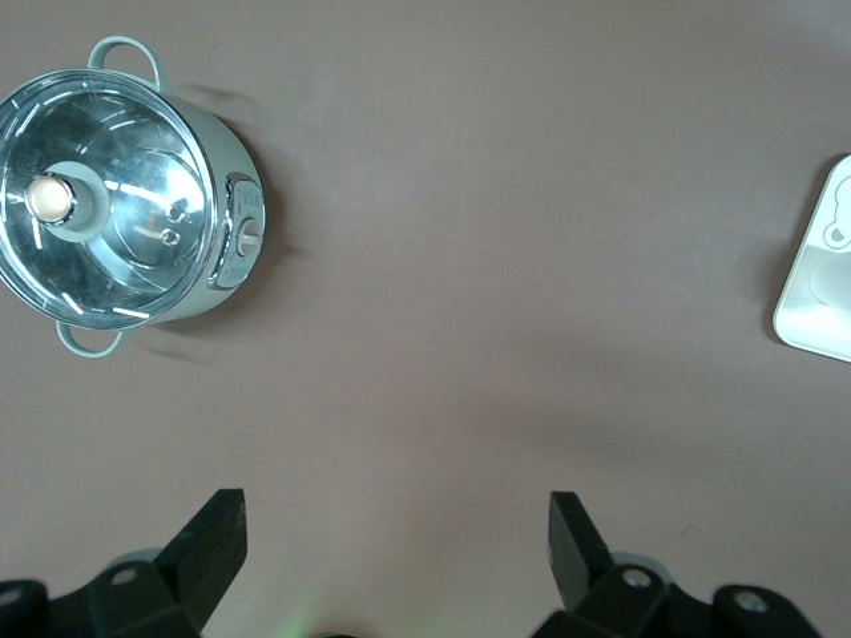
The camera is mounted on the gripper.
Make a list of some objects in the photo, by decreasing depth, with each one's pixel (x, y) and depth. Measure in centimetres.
1. white plastic tray: [813, 313], 57.8 cm
2. white electric cooking pot: [125, 204], 55.8 cm

